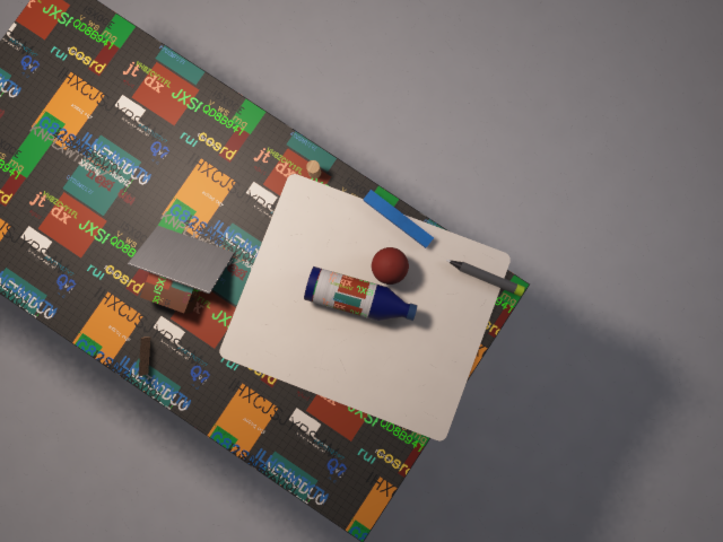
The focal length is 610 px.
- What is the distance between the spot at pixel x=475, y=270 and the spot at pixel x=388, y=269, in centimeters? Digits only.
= 16.5
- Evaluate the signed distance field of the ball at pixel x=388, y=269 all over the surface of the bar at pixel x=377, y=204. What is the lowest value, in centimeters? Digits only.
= 3.8
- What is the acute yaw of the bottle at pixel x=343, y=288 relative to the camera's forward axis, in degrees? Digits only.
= 74
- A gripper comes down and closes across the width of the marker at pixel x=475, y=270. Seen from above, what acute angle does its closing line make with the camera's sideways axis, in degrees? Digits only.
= 67
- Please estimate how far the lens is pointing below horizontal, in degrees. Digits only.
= 86
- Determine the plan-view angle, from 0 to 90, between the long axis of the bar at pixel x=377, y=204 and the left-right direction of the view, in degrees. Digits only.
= 38
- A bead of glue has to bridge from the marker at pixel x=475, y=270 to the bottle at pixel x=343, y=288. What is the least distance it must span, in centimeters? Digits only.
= 10.0
